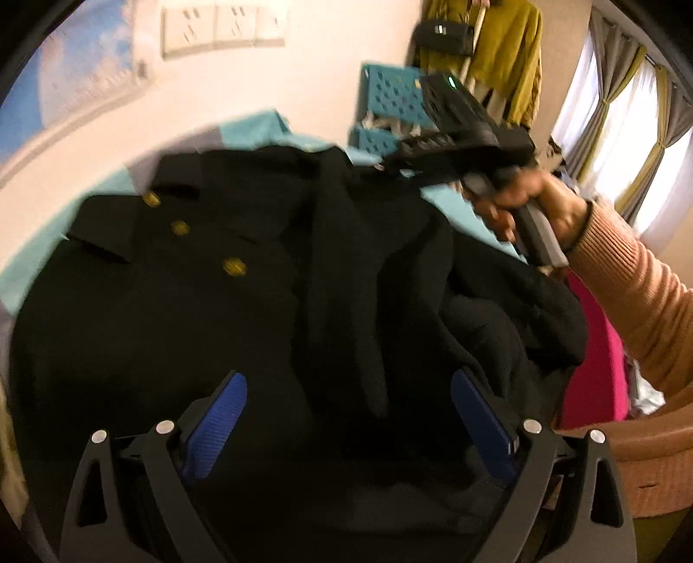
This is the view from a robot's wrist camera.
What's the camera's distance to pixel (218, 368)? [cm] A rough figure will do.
14 cm
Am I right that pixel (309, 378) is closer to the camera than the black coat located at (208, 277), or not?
yes
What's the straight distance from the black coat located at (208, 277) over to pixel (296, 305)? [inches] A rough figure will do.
3 in
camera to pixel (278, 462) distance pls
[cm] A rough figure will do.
11 cm
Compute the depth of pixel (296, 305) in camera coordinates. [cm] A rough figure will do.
17 cm
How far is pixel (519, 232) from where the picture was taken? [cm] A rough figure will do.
18 cm
